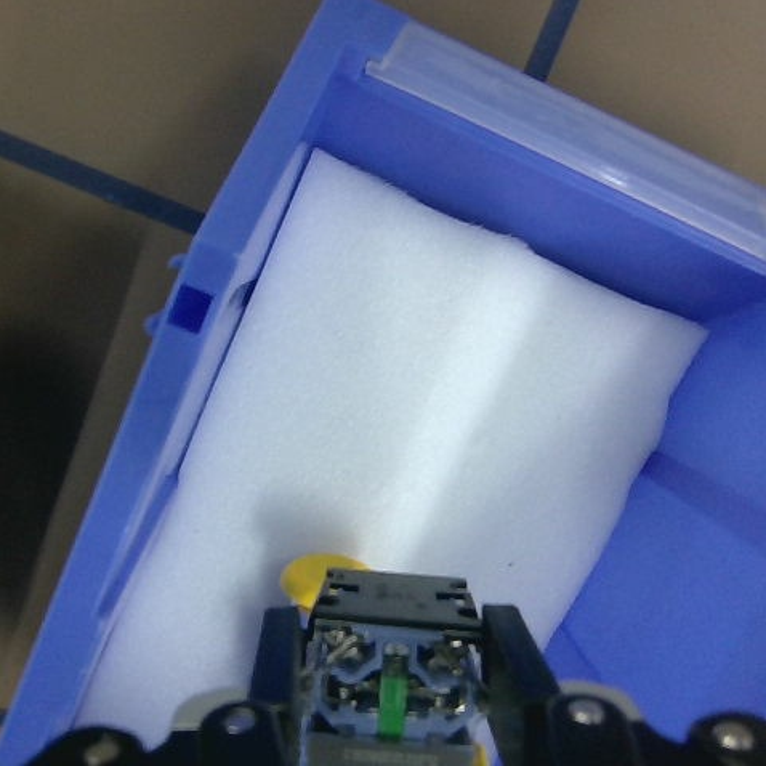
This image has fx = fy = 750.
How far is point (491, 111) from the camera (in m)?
0.243
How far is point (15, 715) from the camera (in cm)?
19.2
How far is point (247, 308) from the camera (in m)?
0.284
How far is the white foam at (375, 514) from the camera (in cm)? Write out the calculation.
Actual span ≈ 17.1 cm
Edge pixels: (194, 434), (569, 601)
Span in the image = sqrt((569 - 194)^2 + (601 - 434)^2) = 411 px
Depth = focal length * actual span / span in the image = 750 * 17.1 / 411 = 31.2 cm
